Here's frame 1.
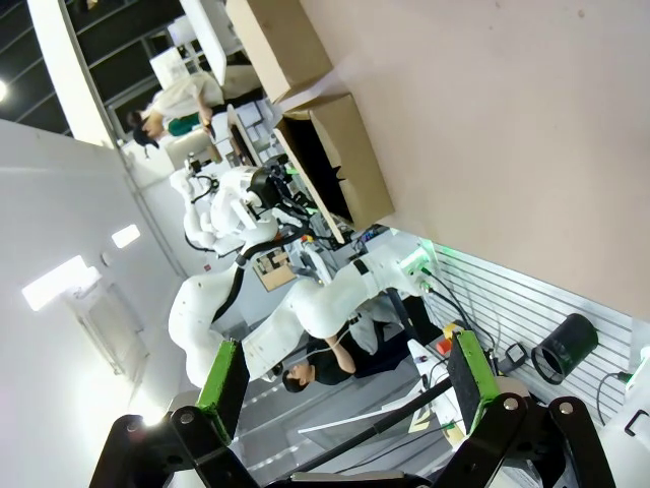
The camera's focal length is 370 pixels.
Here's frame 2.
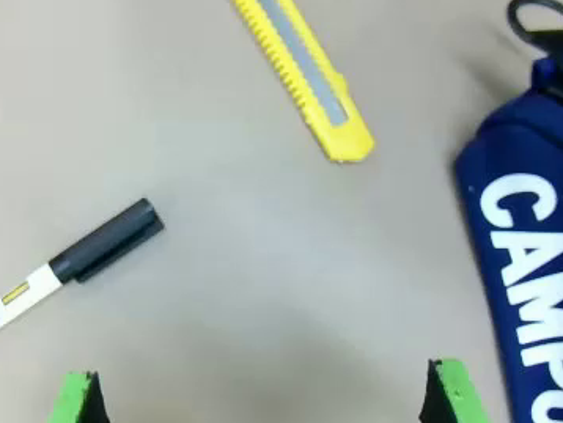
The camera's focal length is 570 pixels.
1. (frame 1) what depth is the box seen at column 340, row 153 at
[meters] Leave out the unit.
0.62
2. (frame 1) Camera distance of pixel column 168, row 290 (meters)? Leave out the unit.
5.01
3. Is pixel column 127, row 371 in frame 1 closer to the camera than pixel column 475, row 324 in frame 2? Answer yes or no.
no
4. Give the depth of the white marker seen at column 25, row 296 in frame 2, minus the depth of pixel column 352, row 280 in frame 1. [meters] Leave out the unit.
-0.74
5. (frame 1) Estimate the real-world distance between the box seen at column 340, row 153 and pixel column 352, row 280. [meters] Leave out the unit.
0.43
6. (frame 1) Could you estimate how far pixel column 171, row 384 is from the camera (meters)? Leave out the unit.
3.52
